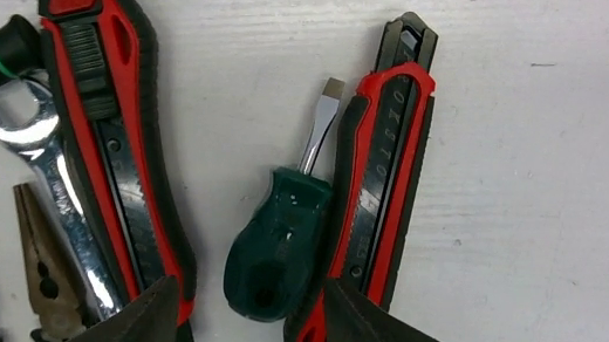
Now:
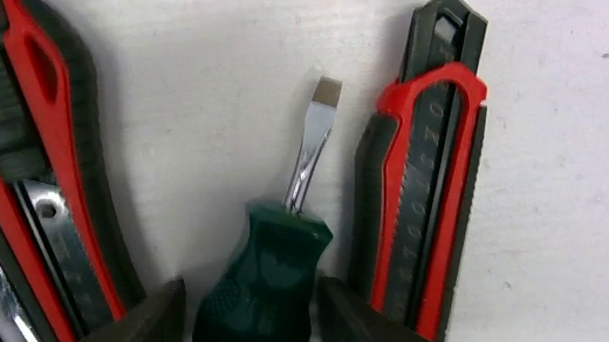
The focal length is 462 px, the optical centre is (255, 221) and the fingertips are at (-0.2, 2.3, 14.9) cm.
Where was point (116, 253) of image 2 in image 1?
[161, 183]
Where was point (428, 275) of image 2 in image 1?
[385, 224]
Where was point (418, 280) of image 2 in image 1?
[378, 227]
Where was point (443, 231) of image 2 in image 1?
[398, 189]
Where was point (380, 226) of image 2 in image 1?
[350, 181]
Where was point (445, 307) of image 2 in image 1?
[398, 250]
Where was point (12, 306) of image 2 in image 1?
[77, 219]
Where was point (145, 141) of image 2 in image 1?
[188, 103]
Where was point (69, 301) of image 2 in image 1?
[123, 216]
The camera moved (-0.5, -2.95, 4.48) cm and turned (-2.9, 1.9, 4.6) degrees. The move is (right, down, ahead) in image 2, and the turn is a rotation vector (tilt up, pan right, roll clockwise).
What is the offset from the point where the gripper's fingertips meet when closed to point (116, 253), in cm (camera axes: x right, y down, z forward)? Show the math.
Same point in image 1: (161, 183)
Lens distortion: small
Without the rotation = (161, 183) rotated by (2.9, -1.9, -4.6) degrees = (141, 167)
Parallax in y = 167 - 253 = -86 px
Pixels from centre = 167 - 221 = -54 px
Depth = (focal length * move down - pixels from centre * move ahead) / parallax = (462 * (-2.95) - (-54) * 4.48) / (-86) = (-1362.9 - (-241.92)) / (-86) = -1120.98 / (-86) = 13.0 cm
Right of the camera = (x - centre x) * depth / focal length = (116 - 255) * 13.0 / 462 = -3.9 cm
Down from the camera = (y - centre y) * depth / focal length = (253 - 221) * 13.0 / 462 = 0.9 cm
From the fingertips = (right, down, depth) - fingertips = (-3.9, 0.9, 13.0) - (-0.2, 2.3, 14.9) = (-3.7, -1.4, -1.9) cm
Would closing now pinch that exact spot? no
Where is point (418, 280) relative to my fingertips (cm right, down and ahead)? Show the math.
Same point in image 1: (378, 227)
Lens distortion: small
Without the rotation = (378, 227) rotated by (2.9, -1.9, -4.6) degrees = (361, 194)
Parallax in y = 194 - 280 = -86 px
Pixels from centre = 194 - 221 = -27 px
Depth = (focal length * move down - pixels from centre * move ahead) / parallax = (462 * (-2.95) - (-27) * 4.48) / (-86) = (-1362.9 - (-120.96)) / (-86) = -1241.94 / (-86) = 14.4 cm
Right of the camera = (x - centre x) * depth / focal length = (418 - 255) * 14.4 / 462 = 5.1 cm
Down from the camera = (y - centre y) * depth / focal length = (280 - 221) * 14.4 / 462 = 1.8 cm
From the fingertips = (right, down, depth) - fingertips = (5.1, 1.8, 14.4) - (-0.2, 2.3, 14.9) = (5.3, -0.5, -0.5) cm
Would closing now pinch that exact spot? no
